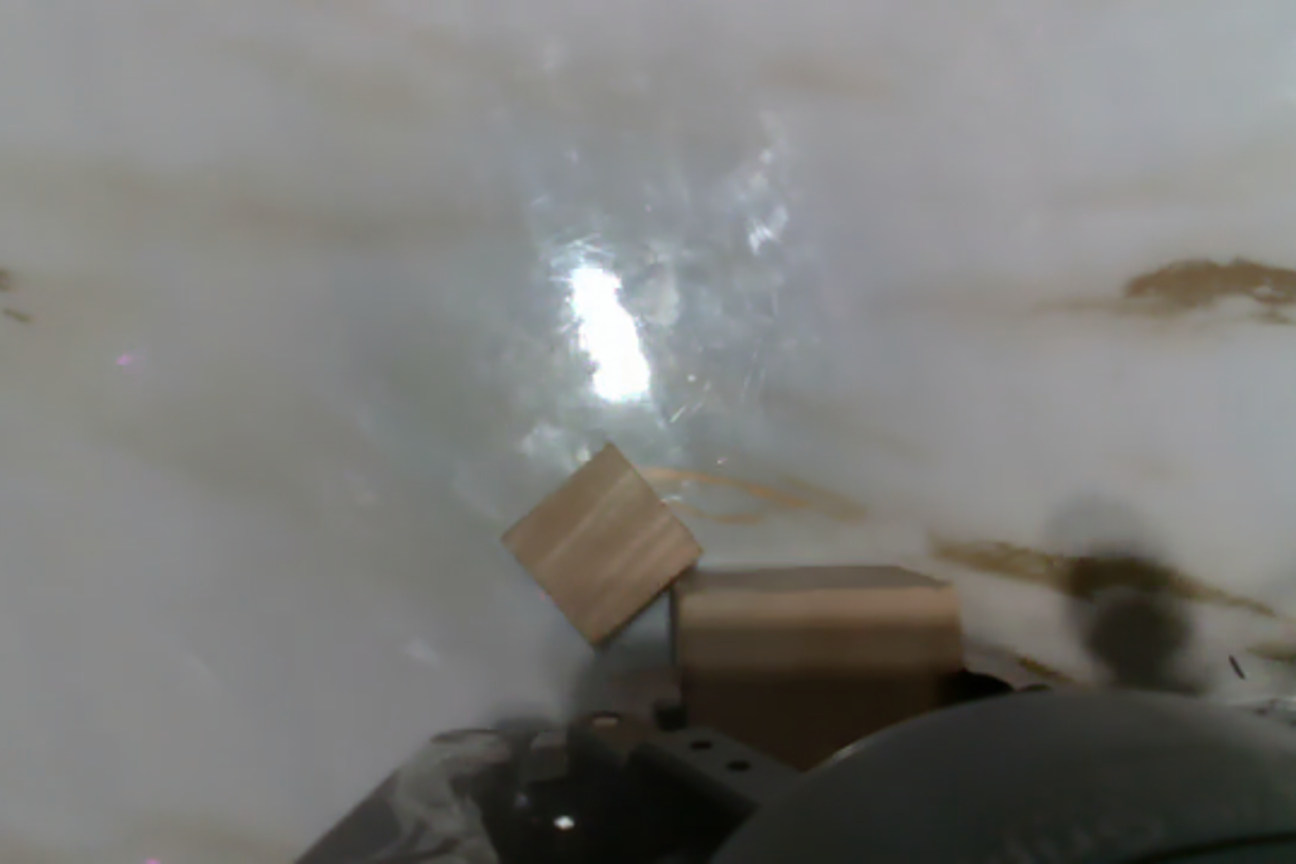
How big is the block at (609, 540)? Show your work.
Real span ≈ 2.9 cm
Endpoints: (547, 594), (658, 498)
Span in the image = √((658 − 547)² + (594 − 498)²) = 147 px
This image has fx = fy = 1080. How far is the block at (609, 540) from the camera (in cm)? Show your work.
Depth = focal length × real span ÷ span in the image = 1080 × 2.9 ÷ 147 = 21.3 cm
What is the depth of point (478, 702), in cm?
24.5
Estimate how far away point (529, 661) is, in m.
0.245
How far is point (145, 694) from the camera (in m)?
0.245
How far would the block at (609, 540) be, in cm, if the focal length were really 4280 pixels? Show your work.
Depth = focal length × real span ÷ span in the image = 4280 × 2.9 ÷ 147 = 84.4 cm
